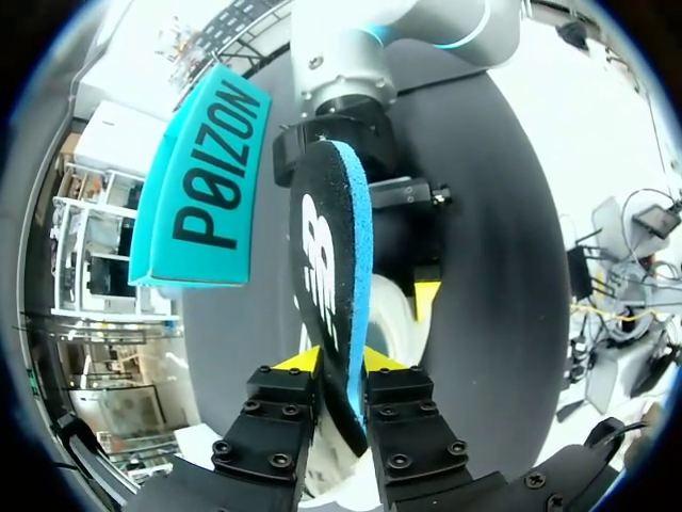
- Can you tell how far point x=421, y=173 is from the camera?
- Roughly 8.4 in.
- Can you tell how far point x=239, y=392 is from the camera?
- Roughly 12.7 in.
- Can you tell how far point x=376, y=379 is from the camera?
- Roughly 3.2 in.
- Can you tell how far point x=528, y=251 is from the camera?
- Roughly 6.1 in.
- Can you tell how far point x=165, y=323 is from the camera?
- Roughly 86.2 in.
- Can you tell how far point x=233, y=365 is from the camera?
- Roughly 13.0 in.
